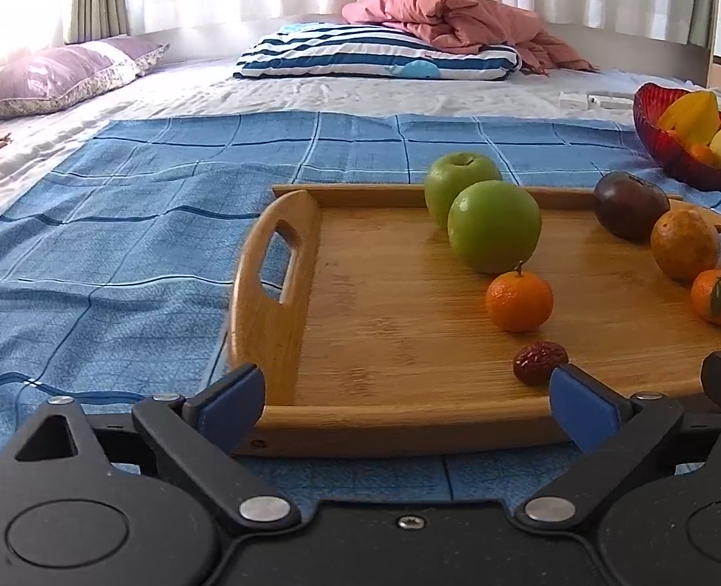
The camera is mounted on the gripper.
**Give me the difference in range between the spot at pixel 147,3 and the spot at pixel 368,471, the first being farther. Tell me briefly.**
About 121.4 cm.

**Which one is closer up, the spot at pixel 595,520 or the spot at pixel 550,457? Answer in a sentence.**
The nearer one is the spot at pixel 595,520.

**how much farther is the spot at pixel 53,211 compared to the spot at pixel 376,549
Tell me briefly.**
Approximately 34.9 cm.

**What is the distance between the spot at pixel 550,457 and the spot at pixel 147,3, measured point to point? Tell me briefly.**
approx 185.0 cm

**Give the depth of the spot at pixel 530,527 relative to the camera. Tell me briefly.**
Approximately 5.8 cm.

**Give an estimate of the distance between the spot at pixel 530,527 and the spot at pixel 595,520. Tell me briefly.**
Just about 1.1 cm.

